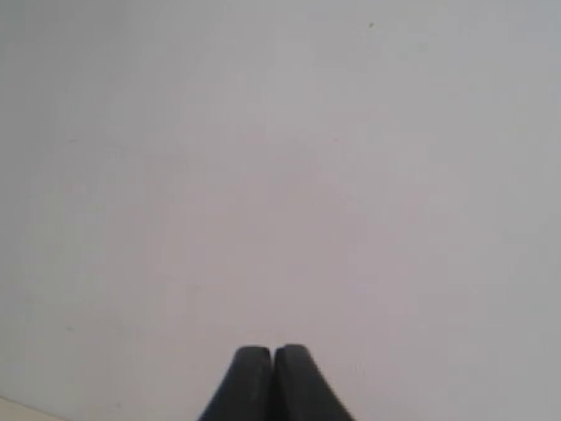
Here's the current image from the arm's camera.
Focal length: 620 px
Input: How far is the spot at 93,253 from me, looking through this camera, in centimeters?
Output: 75.0 centimeters.
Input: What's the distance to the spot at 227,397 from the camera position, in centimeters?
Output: 9.4 centimeters.
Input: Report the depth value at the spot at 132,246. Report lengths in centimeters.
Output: 73.2 centimeters.
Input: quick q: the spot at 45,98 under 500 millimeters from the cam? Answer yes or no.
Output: No.
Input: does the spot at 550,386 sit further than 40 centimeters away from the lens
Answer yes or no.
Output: Yes.
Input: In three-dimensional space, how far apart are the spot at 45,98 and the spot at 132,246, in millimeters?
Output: 204 millimeters.
